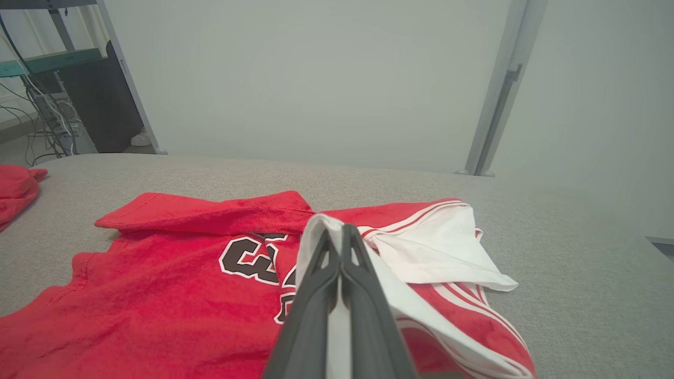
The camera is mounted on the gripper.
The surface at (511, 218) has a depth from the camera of 31.8 centimeters.
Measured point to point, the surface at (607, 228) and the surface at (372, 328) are 41.5 centimeters apart.
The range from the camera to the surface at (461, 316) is 18.4 centimeters.
